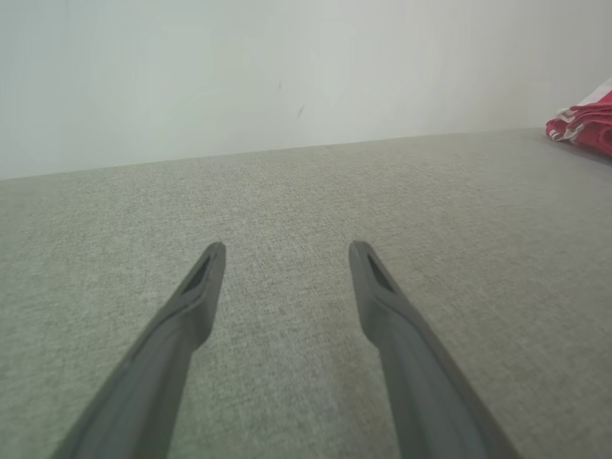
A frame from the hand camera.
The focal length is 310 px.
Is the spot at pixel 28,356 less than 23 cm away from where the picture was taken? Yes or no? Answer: yes
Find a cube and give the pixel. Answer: I can't see the cube here.
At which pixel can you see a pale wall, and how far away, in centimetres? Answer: 194,77, 38.4 cm
